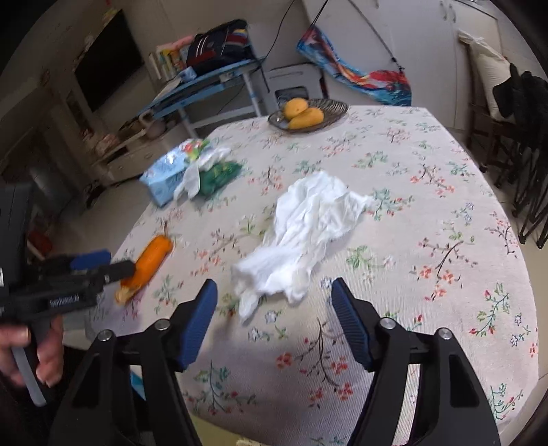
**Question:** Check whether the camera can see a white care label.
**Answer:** nope

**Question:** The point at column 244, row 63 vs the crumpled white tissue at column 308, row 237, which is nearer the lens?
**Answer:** crumpled white tissue at column 308, row 237

